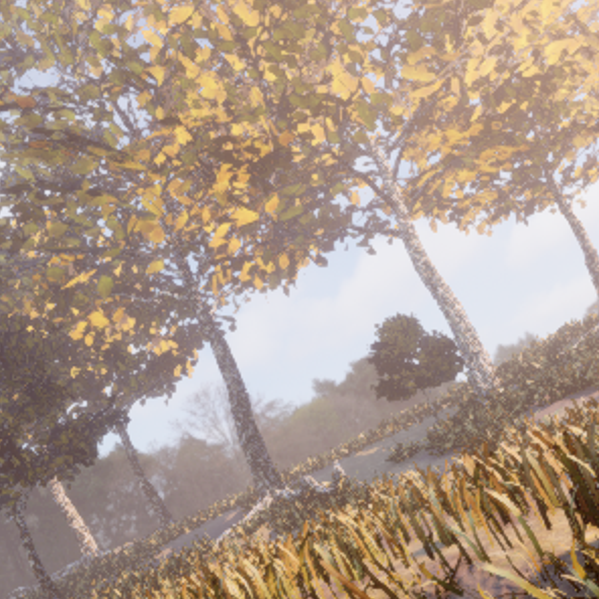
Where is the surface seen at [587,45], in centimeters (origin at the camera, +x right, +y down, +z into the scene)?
(1469, -1256, 3919)

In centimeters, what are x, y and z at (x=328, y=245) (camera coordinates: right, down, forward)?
(176, -323, 4715)

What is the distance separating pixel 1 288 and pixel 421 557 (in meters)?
36.6

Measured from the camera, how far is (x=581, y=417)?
1287cm

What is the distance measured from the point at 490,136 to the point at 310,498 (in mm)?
23570

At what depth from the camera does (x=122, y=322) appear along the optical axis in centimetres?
4854

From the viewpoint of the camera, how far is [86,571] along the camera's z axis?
42.5 meters

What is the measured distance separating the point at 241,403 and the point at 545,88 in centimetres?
2268

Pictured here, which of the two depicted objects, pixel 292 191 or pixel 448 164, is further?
pixel 448 164

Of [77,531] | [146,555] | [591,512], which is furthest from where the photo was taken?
[77,531]

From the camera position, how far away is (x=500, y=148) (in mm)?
36273

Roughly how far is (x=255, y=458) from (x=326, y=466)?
8.28 metres

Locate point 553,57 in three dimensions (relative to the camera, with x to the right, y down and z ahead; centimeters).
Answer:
(1319, -1222, 3972)

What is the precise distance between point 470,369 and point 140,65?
2156 cm

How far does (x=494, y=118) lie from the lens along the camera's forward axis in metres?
38.1

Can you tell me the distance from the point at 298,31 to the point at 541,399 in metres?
19.0

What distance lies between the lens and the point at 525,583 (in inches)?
216

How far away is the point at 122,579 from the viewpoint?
99.5 ft

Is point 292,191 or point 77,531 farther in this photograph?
point 77,531

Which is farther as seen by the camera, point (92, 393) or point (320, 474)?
point (92, 393)

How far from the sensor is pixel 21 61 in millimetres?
39072

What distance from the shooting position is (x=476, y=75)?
38.7 m

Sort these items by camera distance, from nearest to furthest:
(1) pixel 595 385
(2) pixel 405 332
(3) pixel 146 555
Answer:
1. (1) pixel 595 385
2. (2) pixel 405 332
3. (3) pixel 146 555
